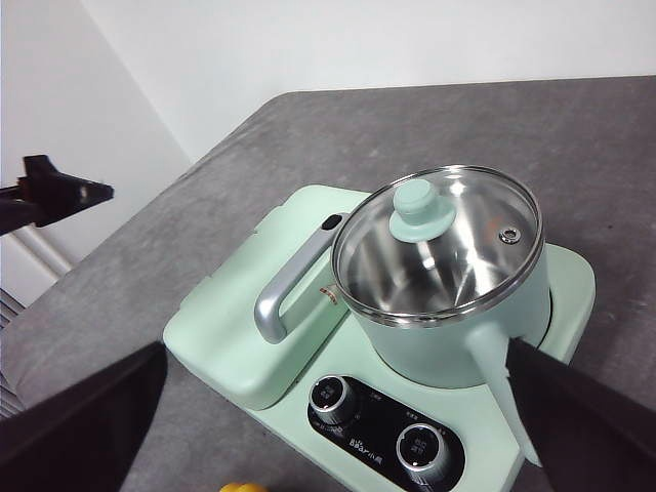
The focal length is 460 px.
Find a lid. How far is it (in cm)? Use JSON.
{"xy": [438, 246], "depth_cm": 32.5}
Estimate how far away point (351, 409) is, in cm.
36.0
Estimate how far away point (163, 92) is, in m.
1.431
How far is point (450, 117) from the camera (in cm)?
73.4
